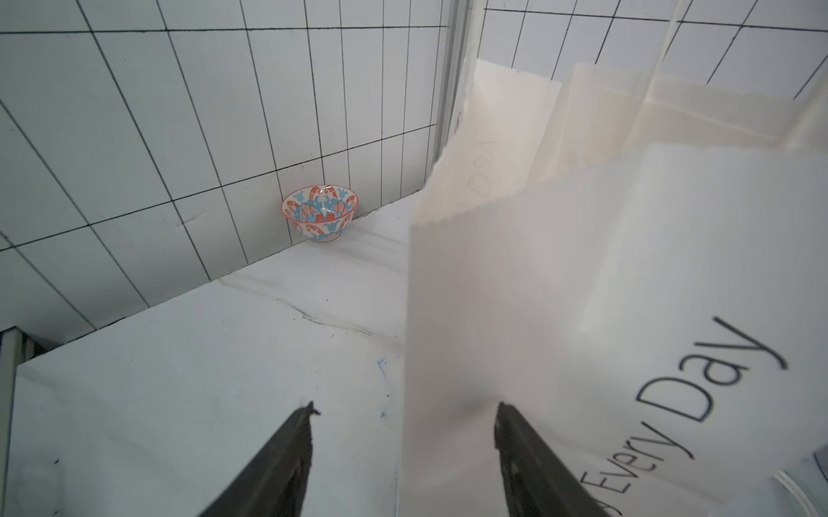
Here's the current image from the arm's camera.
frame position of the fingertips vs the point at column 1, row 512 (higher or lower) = higher
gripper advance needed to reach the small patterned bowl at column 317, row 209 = 39.2 cm
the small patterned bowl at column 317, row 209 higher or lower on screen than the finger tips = higher
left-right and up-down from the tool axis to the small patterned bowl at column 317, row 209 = 14.2 cm left / 5.6 cm down
